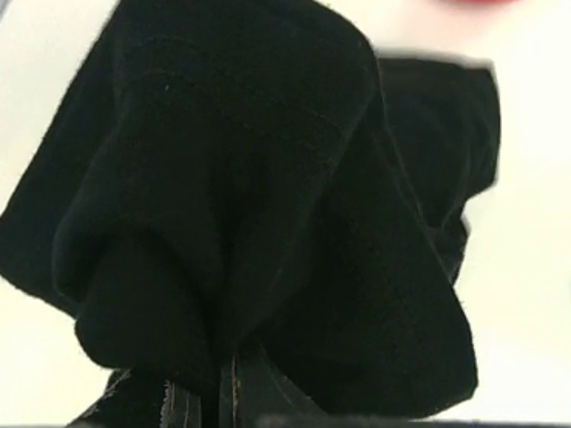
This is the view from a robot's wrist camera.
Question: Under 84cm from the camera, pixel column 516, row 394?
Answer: yep

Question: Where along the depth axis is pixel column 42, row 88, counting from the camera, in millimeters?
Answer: Along the camera's viewing axis, pixel column 42, row 88 is 386mm out.

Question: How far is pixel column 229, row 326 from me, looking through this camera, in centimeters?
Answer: Measured from the camera, pixel column 229, row 326 is 11.8cm away.

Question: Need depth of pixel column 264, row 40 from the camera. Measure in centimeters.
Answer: Seen from the camera, pixel column 264, row 40 lies at a depth of 13.8cm.

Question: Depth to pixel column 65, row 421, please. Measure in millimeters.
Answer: Seen from the camera, pixel column 65, row 421 lies at a depth of 359mm.

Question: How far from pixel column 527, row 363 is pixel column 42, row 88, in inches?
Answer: Pixel column 42, row 88 and pixel column 527, row 363 are 13.8in apart.

